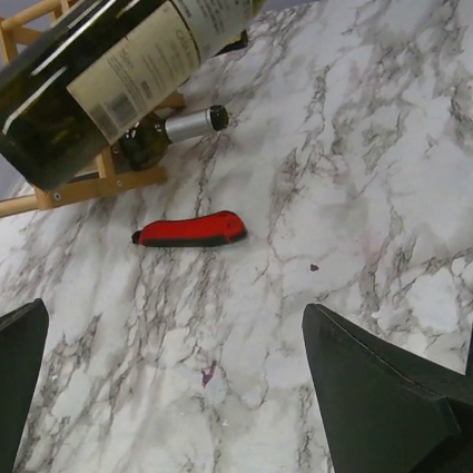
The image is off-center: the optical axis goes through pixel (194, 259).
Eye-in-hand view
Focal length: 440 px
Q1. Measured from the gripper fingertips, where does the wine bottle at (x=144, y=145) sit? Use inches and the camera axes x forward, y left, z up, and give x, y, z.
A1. (14.4, 2.1, 6.0)

